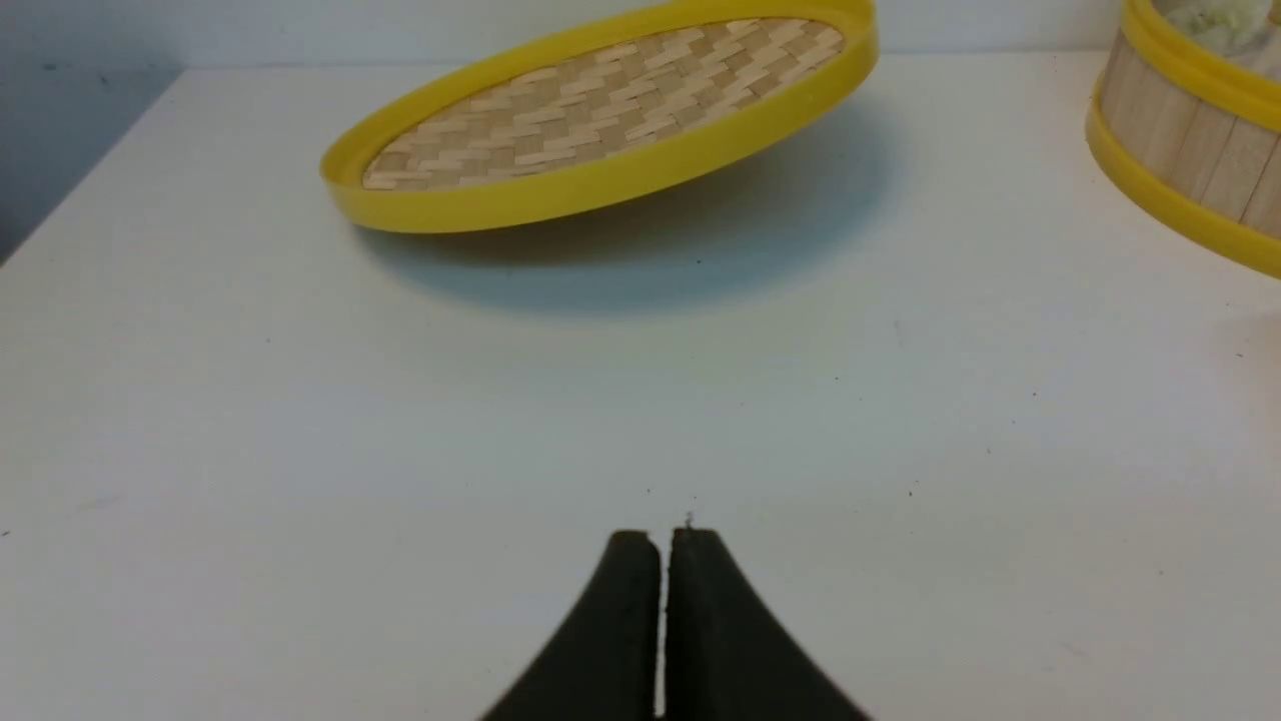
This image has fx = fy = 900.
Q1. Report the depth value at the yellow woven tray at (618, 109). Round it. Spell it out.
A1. Forty-one centimetres.

